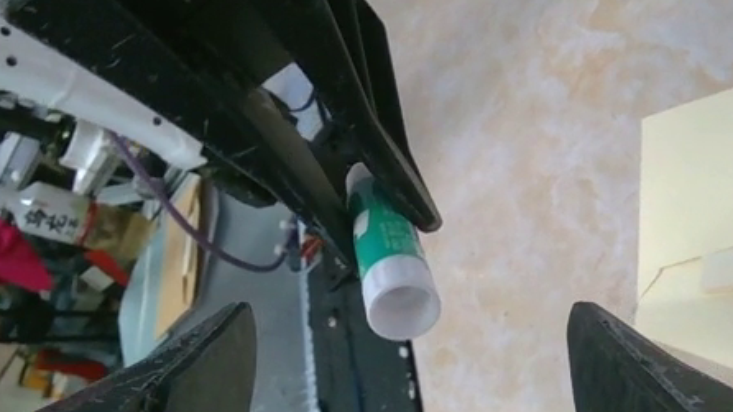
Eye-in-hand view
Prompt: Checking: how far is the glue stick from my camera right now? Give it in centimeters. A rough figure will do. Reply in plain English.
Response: The camera is 18 cm from the glue stick.

